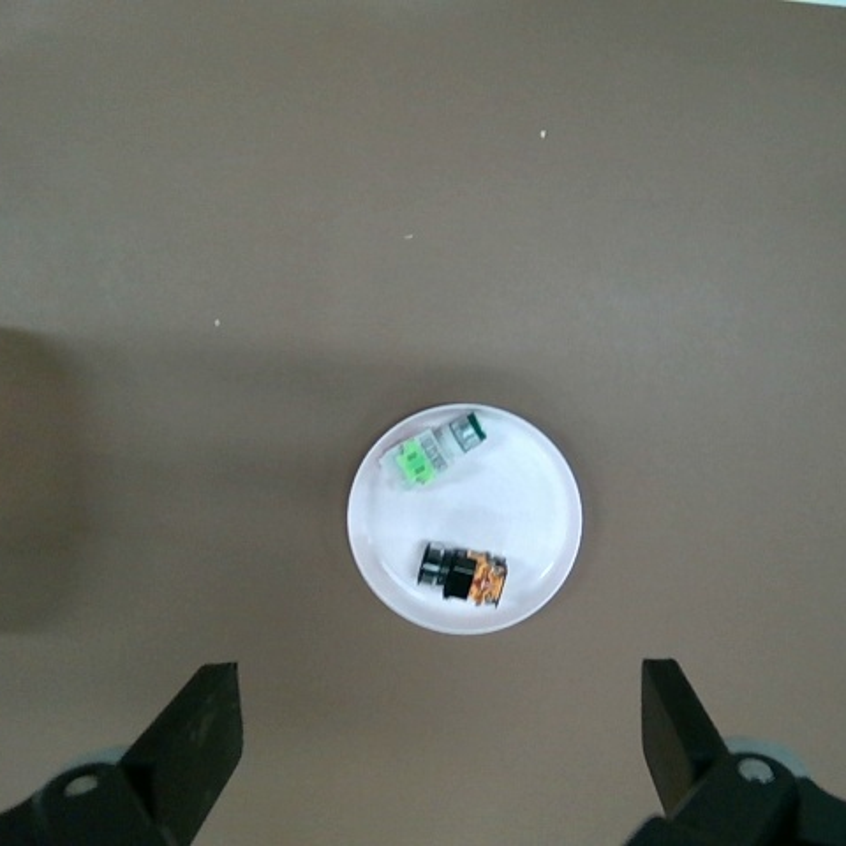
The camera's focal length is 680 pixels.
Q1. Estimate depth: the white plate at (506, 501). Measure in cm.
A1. 55.0 cm

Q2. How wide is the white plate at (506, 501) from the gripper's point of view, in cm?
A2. 18.7 cm

